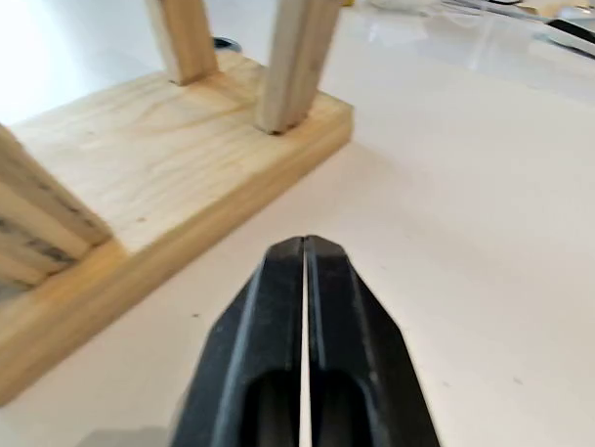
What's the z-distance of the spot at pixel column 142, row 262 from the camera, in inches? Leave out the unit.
4.8
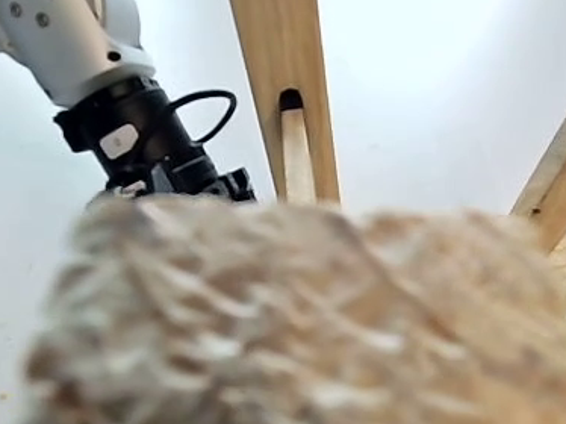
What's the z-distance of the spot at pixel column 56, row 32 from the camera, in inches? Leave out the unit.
9.4
